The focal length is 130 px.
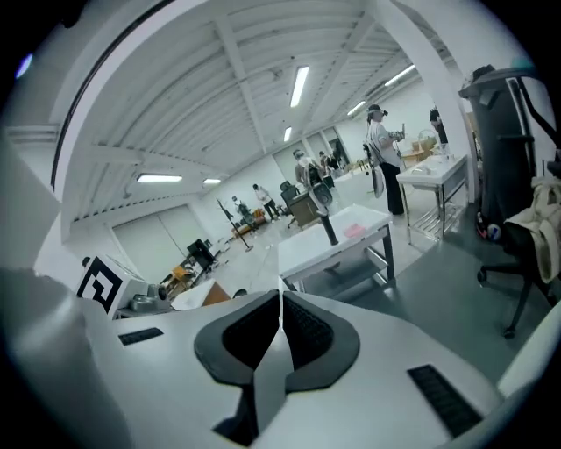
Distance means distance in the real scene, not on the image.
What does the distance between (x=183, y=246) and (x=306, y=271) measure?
4.65 meters

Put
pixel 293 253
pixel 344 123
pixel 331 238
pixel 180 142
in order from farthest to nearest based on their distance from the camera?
pixel 344 123 > pixel 180 142 > pixel 293 253 > pixel 331 238

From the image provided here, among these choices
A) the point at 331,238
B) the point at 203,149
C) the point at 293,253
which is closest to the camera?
the point at 331,238

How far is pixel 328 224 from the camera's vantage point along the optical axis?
643 mm

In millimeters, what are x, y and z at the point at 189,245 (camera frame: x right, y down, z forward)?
(-3031, 610, 3866)

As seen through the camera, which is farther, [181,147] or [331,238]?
[181,147]

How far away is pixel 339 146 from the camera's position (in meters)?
4.88

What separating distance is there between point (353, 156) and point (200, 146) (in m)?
5.66

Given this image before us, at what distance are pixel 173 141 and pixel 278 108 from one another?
2.45m

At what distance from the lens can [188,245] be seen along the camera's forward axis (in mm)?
4039

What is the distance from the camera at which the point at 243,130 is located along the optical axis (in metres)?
2.82

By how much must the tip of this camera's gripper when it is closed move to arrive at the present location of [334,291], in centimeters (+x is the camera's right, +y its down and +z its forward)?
(35.9, 37.3, 69.5)

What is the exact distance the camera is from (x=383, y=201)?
7.505 ft

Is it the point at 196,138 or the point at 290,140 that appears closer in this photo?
the point at 196,138

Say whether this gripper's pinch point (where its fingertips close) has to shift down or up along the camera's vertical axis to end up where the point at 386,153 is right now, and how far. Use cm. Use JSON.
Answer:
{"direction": "up", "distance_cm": 102.9}

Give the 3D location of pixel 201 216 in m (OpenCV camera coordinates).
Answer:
(-3.226, -0.457, 4.855)

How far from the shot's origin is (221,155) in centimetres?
345.1

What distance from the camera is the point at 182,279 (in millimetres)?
2647

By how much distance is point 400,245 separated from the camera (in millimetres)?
1245

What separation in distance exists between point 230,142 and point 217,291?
356.5 centimetres

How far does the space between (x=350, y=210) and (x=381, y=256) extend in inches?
15.89

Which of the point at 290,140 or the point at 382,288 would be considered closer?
the point at 382,288

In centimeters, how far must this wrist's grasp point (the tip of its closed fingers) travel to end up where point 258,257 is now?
306.3

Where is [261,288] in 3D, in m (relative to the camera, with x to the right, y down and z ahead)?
(-0.308, 0.953, 1.943)

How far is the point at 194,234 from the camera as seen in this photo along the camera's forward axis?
4537mm

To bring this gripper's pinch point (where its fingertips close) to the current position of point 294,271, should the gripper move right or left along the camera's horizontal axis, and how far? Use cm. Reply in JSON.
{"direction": "right", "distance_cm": 7.3}

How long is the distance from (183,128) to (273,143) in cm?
379.3
